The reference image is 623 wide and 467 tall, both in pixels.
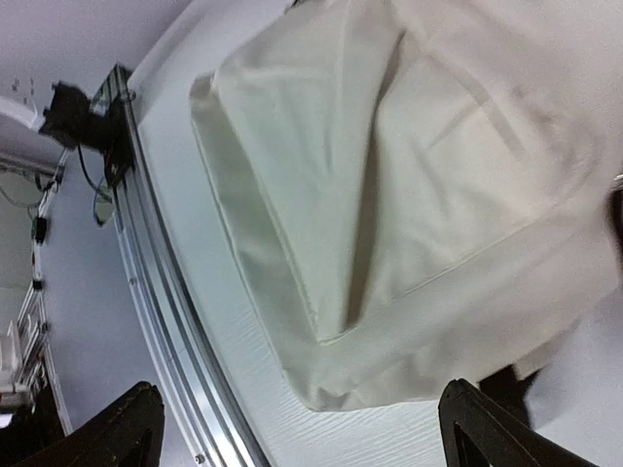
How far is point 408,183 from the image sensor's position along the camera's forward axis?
0.154 meters

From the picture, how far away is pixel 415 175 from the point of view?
151 millimetres

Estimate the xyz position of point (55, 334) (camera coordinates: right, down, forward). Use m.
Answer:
(-0.544, 0.219, 0.573)

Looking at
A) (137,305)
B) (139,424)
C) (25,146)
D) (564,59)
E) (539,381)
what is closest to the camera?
(139,424)

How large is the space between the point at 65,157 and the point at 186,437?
2.305 ft

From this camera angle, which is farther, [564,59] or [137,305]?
[137,305]

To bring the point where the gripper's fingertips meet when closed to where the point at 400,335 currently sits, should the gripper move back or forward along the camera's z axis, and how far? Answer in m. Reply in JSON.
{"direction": "forward", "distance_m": 0.072}

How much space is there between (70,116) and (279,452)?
53.3cm

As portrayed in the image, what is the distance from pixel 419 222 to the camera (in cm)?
15.2

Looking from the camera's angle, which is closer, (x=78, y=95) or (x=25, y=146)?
(x=78, y=95)

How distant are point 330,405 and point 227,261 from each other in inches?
8.06

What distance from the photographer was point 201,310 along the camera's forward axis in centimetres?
35.5

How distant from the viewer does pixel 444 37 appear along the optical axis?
145 mm

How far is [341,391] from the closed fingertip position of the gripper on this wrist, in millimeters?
93

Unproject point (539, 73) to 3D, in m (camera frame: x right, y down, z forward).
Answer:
(0.123, -0.084, 0.131)

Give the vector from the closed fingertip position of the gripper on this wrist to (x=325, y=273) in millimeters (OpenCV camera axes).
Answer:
(10, -29, 93)

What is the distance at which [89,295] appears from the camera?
0.492 meters

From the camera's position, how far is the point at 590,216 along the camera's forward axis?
0.110 m

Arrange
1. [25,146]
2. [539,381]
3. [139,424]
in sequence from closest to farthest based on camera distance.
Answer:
[139,424], [539,381], [25,146]

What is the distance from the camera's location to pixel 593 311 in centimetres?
16.9

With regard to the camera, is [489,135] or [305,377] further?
[305,377]

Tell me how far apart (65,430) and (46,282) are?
0.353 metres

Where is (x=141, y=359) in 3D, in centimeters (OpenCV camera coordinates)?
(-21.3, 16.4, 38.3)

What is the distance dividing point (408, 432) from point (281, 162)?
22.0 cm

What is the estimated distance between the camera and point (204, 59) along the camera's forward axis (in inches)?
17.39

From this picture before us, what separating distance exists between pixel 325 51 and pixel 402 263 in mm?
130

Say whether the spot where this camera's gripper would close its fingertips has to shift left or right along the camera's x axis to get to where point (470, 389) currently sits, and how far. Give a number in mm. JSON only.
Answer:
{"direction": "right", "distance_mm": 48}
